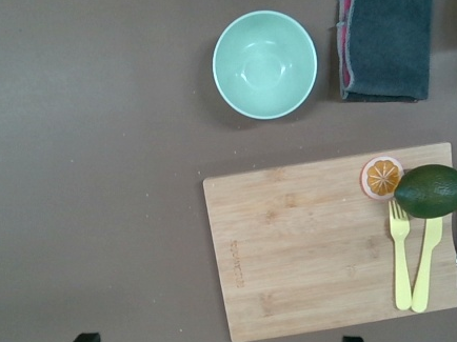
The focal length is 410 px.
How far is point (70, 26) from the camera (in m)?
0.502
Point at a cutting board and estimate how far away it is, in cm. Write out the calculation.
Location: (328, 242)
Edges: (325, 160), (351, 324)
Span in the image = √((351 − 325)² + (324 − 160)²) = 166 px
Actual span ≈ 23.8 cm
Distance = focal length × actual span ÷ span in the image = 410 × 23.8 ÷ 166 = 58.8 cm
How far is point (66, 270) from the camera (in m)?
0.562
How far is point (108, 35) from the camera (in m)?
0.506
